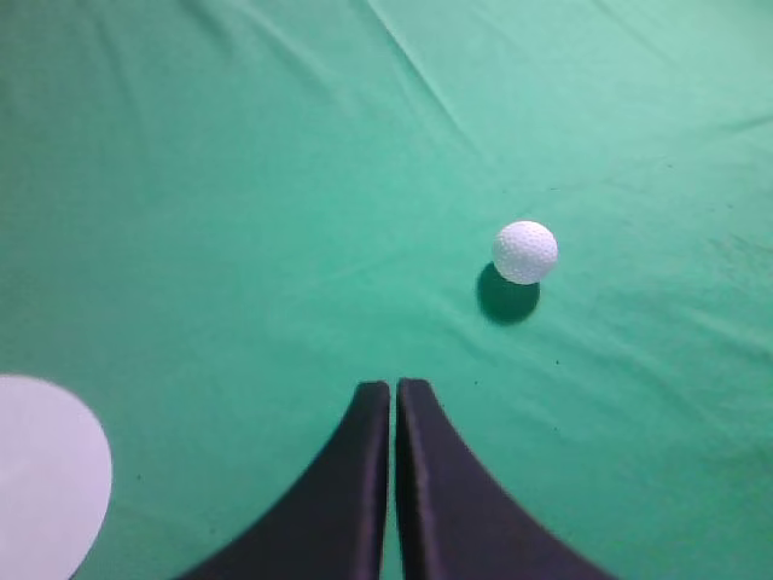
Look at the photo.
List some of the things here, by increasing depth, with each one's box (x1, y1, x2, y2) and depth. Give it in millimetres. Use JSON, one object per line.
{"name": "white round plate", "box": [0, 375, 112, 580], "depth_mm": 291}
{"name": "white ball", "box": [493, 221, 558, 285], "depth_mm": 348}

